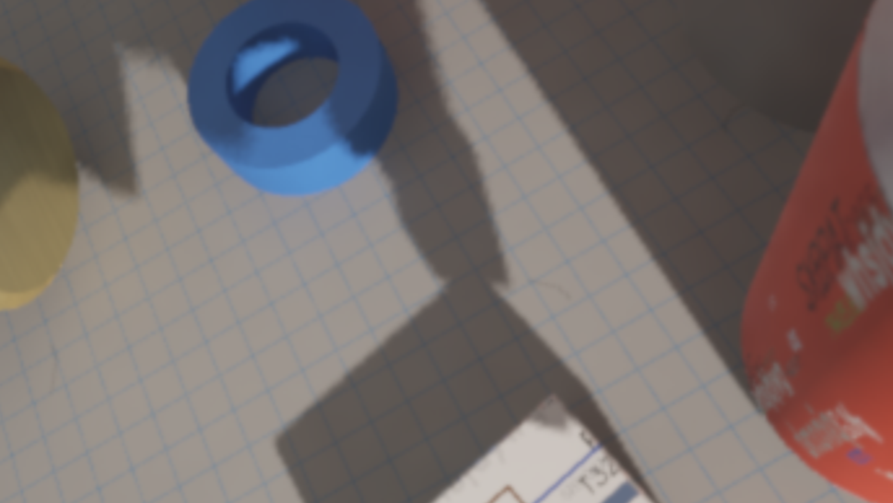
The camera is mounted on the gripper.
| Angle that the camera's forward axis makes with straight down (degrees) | 21 deg |
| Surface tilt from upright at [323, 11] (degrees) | 89 deg |
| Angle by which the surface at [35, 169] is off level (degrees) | 90 deg |
